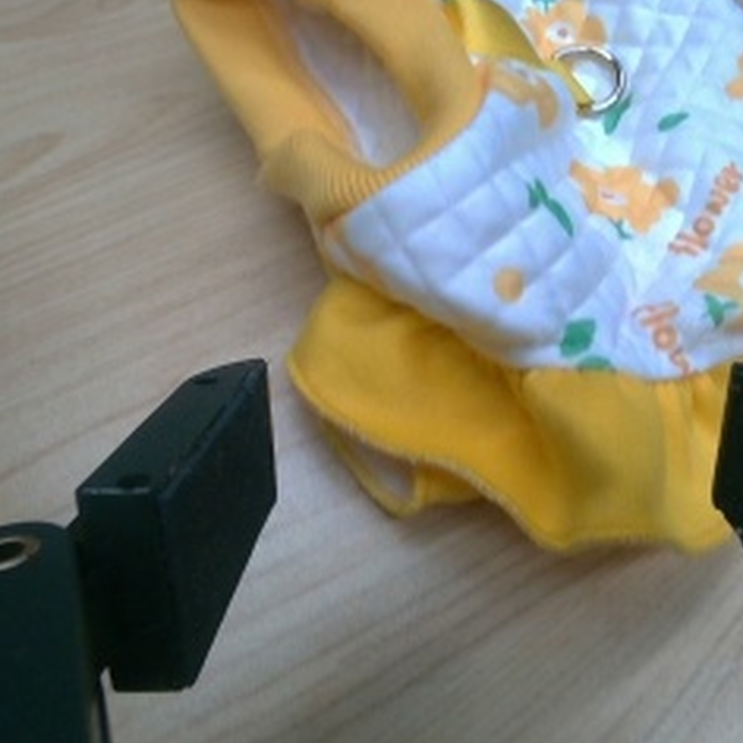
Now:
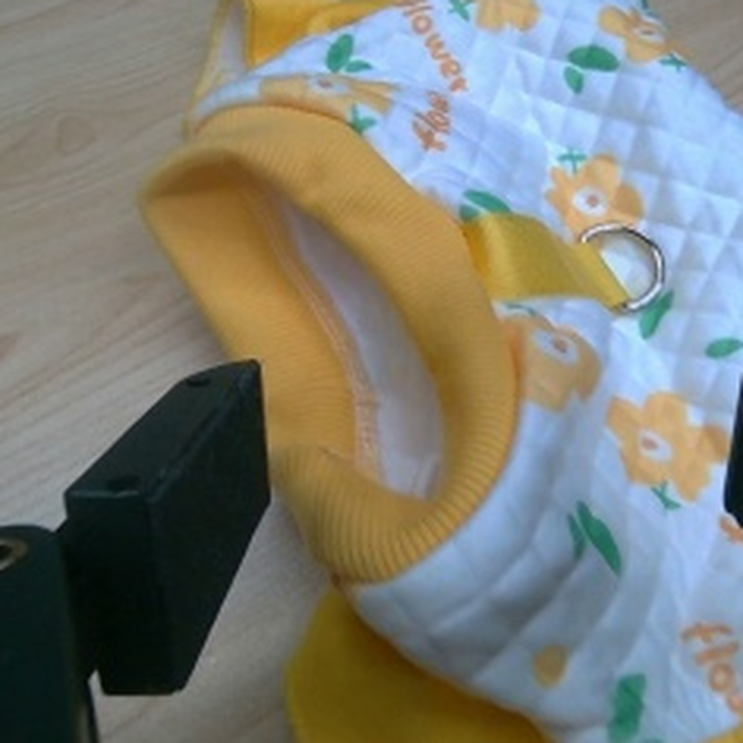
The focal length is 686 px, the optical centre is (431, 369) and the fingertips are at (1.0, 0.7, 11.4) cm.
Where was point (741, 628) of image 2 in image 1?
[681, 298]
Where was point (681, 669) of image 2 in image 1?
[629, 331]
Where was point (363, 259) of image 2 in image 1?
[358, 29]
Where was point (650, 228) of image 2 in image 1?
[612, 49]
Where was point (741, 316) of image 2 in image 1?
[688, 97]
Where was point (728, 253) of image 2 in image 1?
[678, 56]
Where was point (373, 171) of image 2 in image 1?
out of view
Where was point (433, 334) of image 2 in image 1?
[413, 70]
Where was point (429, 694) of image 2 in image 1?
[409, 340]
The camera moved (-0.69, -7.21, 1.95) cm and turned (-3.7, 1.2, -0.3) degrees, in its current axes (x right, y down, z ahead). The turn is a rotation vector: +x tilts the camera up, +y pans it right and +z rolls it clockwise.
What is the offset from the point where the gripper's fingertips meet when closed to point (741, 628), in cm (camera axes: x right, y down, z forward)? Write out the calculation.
In image 1: (681, 298)
Lens distortion: small
With the camera's turn undone = (681, 298) rotated by (3.7, -1.2, 0.3) degrees = (667, 255)
Shift in y = 255 - 628 = -373 px
Pixels from centre = 255 - 369 = -114 px
Depth = (focal length * move down - pixels from centre * move ahead) / shift = (686 * (-7.21) - (-114) * 1.95) / (-373) = (-4946.06 - (-222.3)) / (-373) = -4723.76 / (-373) = 12.7 cm
Right of the camera = (x - centre x) * depth / focal length = (741 - 431) * 12.7 / 686 = 5.7 cm
Down from the camera = (y - centre y) * depth / focal length = (628 - 369) * 12.7 / 686 = 4.8 cm
Offset = (right, down, depth) - fingertips = (5.7, 4.8, 12.7) - (1.0, 0.7, 11.4) = (4.7, 4.1, 1.3) cm
Between the fingers? no
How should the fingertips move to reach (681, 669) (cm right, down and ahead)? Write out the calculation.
In image 1: (629, 331)
Lens distortion: small
With the camera's turn undone = (629, 331) rotated by (3.7, -1.2, 0.3) degrees = (615, 288)
Shift in y = 288 - 669 = -381 px
Pixels from centre = 288 - 369 = -81 px
Depth = (focal length * move down - pixels from centre * move ahead) / shift = (686 * (-7.21) - (-81) * 1.95) / (-381) = (-4946.06 - (-157.95)) / (-381) = -4788.11 / (-381) = 12.6 cm
Right of the camera = (x - centre x) * depth / focal length = (681 - 431) * 12.6 / 686 = 4.6 cm
Down from the camera = (y - centre y) * depth / focal length = (669 - 369) * 12.6 / 686 = 5.5 cm
Offset = (right, down, depth) - fingertips = (4.6, 5.5, 12.6) - (1.0, 0.7, 11.4) = (3.6, 4.8, 1.2) cm
Between the fingers? no
